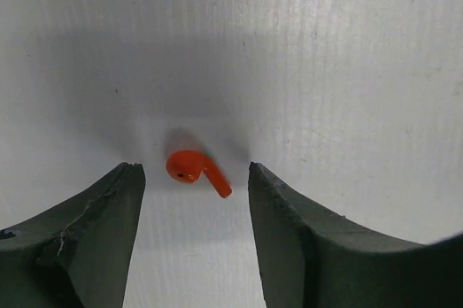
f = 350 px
How far left or right of the fingertips is the earbud? In cm, please. Answer in JSON. Positive means right.
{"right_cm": -0.3}
